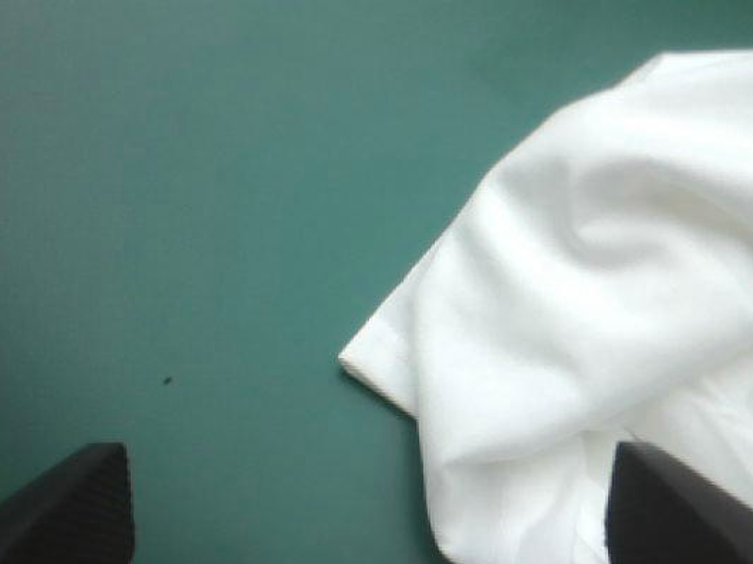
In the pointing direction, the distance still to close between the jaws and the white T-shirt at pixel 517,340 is 10.3 centimeters.
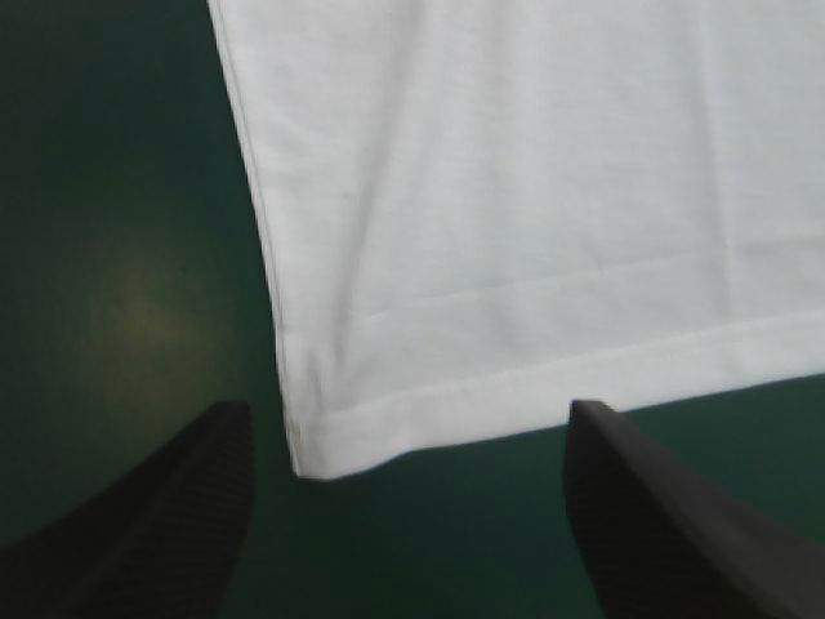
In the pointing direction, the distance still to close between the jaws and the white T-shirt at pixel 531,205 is 11.0 centimeters.
